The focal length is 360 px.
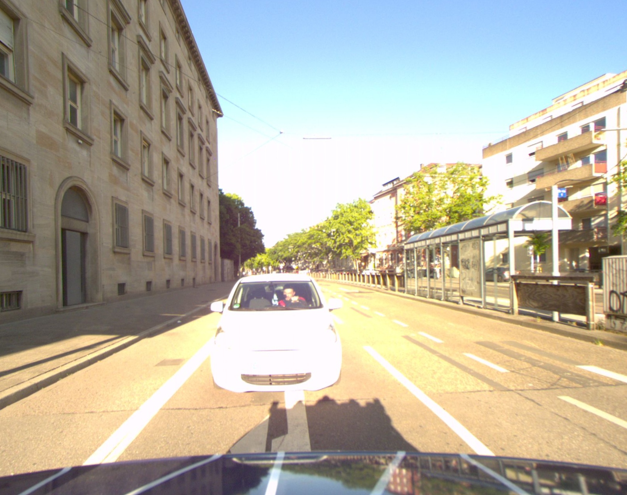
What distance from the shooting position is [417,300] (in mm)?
15515

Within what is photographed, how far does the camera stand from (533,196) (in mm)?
39657

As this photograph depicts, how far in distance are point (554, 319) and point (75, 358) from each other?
33.4 ft

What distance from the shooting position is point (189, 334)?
928cm

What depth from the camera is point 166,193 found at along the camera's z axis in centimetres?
2192

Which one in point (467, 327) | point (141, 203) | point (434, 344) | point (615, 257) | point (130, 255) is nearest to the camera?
point (434, 344)

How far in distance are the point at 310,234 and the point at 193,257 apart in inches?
2102

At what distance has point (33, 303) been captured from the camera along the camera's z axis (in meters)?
9.68

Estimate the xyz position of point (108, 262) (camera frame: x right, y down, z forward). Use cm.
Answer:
(-877, 62, 1429)

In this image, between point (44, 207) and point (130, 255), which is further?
point (130, 255)

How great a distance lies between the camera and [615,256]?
3824 cm

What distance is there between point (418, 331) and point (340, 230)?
56.9 meters

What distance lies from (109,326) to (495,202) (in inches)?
1749

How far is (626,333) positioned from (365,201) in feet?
211

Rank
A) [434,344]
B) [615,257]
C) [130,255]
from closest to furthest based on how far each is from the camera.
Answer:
[434,344] → [130,255] → [615,257]

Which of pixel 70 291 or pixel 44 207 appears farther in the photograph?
pixel 70 291

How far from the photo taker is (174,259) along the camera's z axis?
23201mm

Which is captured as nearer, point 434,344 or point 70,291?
point 434,344

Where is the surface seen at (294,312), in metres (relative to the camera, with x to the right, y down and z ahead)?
(-0.32, 1.02, 5.45)

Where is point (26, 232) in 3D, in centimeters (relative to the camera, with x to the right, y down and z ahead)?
(-833, -44, 958)

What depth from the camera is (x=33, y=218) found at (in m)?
9.98

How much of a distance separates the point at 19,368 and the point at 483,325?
404 inches

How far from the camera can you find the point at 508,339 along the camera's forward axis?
801 centimetres
